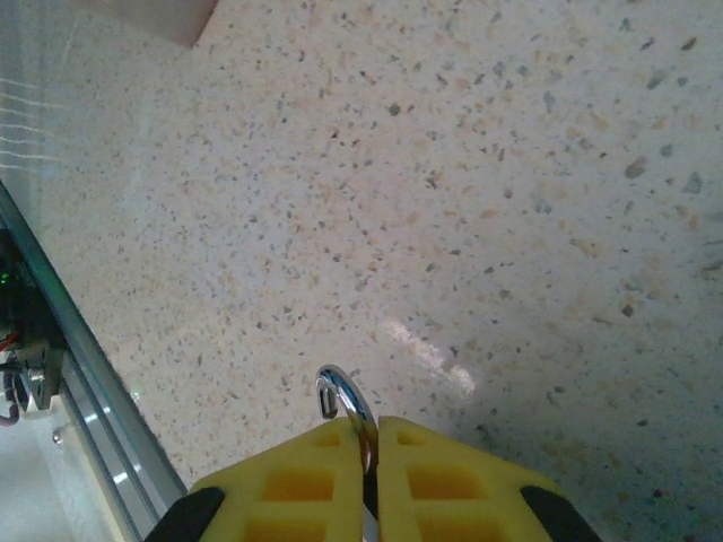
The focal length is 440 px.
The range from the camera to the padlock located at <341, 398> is nine centimetres.
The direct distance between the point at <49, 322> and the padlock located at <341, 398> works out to thirty-four centimetres.
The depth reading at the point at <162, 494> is twenty-three centimetres.
